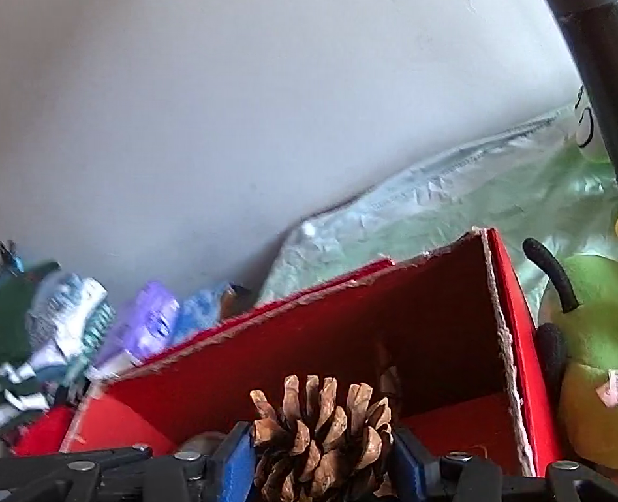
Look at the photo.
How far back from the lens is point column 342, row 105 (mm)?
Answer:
The distance between the lens and point column 342, row 105 is 600 mm.
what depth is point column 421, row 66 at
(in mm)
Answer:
Point column 421, row 66 sits 545 mm from the camera.
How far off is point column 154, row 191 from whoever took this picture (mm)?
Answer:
From where the picture was taken, point column 154, row 191 is about 748 mm away.
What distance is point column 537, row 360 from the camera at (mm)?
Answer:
The image puts point column 537, row 360 at a depth of 186 mm.
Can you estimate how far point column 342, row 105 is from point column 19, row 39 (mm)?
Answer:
A string stretched from point column 19, row 39 to point column 342, row 105 would measure 518 mm.
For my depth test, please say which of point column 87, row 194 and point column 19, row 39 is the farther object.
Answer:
Between point column 87, row 194 and point column 19, row 39, the object deeper in the scene is point column 87, row 194.
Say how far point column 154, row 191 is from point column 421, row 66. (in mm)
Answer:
A string stretched from point column 154, row 191 to point column 421, row 66 would measure 446 mm.
